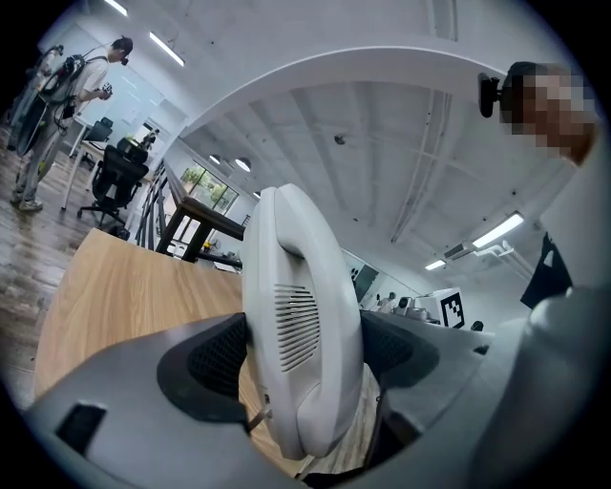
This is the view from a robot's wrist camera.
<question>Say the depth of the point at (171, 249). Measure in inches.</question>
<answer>The depth is 171.7 in.</answer>
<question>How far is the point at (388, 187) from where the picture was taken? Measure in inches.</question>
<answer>That's 122.2 in.</answer>
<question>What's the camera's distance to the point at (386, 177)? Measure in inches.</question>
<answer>Roughly 112.7 in.</answer>
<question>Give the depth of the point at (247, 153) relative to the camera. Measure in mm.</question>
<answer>4897 mm.</answer>
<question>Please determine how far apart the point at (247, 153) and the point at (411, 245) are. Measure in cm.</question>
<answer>Approximately 703.4 cm.</answer>
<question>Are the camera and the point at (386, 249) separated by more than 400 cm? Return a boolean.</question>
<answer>True</answer>
